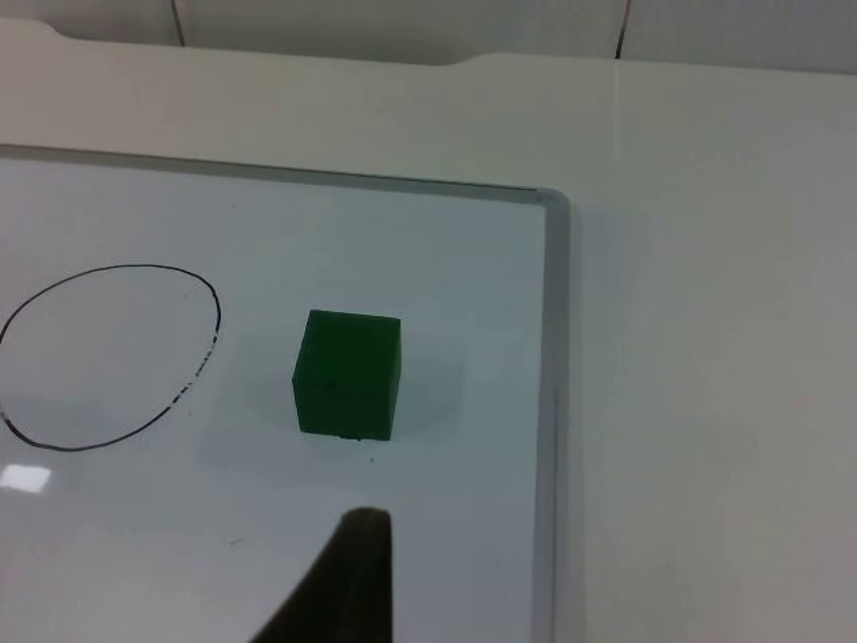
To grab the green cube near (350, 361) from the side while staying clear of the drawn circle, approach from its left or right side, camera's view? -> right
Suppose a tracker confused the two and placed the green cube near (350, 361) at the drawn circle's location. In the image, is its error toward the right or left? -> left
